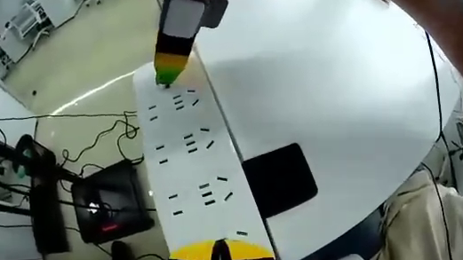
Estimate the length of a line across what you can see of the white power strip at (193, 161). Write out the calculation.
Physical size ≈ 7.0 cm
Edges: (149, 176), (233, 148)
Apparent size = √((233 − 149)² + (176 − 148)²) = 89 px
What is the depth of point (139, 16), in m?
1.409
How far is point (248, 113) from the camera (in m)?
0.169
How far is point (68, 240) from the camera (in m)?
0.783
